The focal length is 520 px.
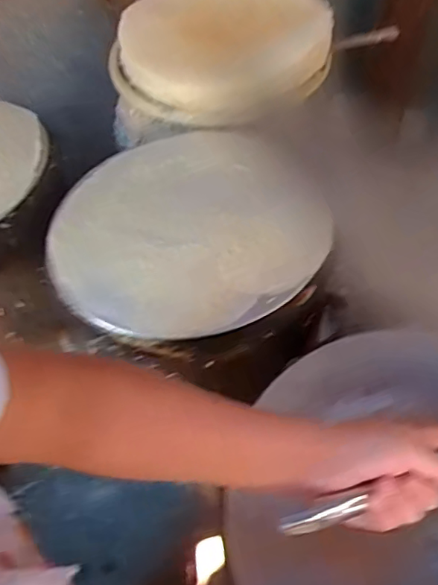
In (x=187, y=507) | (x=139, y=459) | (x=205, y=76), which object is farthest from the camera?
(x=187, y=507)

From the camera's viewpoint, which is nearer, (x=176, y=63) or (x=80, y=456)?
(x=80, y=456)

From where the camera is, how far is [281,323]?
632 millimetres

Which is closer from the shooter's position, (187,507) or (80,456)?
(80,456)

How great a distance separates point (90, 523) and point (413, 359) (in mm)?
1047

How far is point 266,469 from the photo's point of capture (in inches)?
14.91

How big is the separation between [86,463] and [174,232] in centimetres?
35.8

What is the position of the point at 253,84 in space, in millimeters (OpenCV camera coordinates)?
(57, -341, 838)

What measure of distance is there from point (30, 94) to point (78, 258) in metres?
0.67

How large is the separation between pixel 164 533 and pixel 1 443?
40.57 inches

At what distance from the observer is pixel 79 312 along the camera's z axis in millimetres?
633

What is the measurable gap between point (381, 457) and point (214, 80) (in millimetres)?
664

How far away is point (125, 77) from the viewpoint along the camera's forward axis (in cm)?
90.4

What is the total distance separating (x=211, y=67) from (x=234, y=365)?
0.49 m

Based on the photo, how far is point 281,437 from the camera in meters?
0.38

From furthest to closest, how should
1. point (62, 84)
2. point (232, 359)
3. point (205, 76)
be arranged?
point (62, 84)
point (205, 76)
point (232, 359)

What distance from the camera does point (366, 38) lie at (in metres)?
0.89

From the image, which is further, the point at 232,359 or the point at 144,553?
the point at 144,553

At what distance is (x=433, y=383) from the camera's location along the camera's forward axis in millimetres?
531

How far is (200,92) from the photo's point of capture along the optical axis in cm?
84.0

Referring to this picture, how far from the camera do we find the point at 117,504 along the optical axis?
4.356 feet

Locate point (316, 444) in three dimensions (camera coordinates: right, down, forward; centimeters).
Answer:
(7.1, 10.9, 37.8)

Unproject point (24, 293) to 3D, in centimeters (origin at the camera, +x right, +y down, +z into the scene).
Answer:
(-29.6, 0.1, 81.0)
